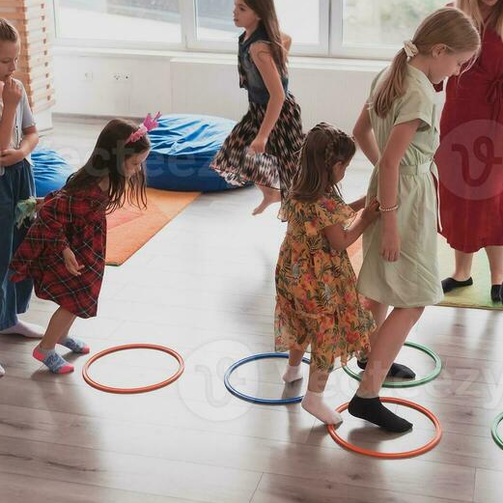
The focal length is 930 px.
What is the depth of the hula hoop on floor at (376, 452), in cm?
296.1
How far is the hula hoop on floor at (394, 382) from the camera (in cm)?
337.1
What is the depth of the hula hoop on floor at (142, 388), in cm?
345.7
